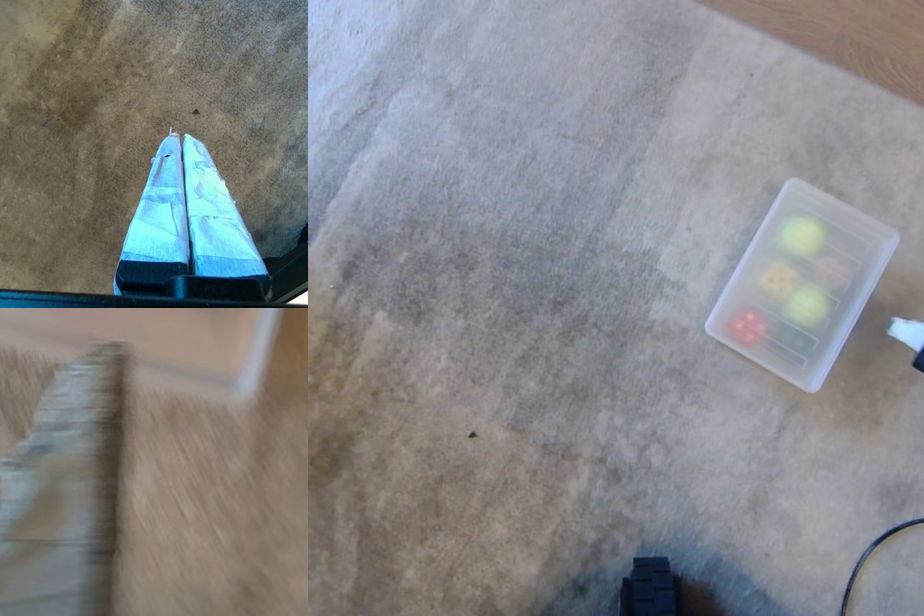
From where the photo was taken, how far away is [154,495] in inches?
16.81

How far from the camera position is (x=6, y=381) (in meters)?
0.418

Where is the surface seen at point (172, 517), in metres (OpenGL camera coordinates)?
(0.012, -0.036, -0.431)

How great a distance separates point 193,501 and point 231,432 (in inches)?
2.23

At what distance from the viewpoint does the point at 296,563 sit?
422mm

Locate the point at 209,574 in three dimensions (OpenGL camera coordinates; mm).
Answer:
(37, -76, -444)

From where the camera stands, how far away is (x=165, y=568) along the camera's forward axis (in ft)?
1.478

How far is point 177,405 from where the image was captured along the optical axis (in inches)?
15.49

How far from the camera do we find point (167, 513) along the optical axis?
0.431 metres

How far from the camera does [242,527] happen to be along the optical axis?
0.421 metres

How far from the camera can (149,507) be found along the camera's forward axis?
0.433 meters

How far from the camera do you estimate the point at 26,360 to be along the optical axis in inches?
16.07

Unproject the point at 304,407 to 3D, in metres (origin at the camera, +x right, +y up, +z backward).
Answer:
(0.089, 0.033, -0.375)
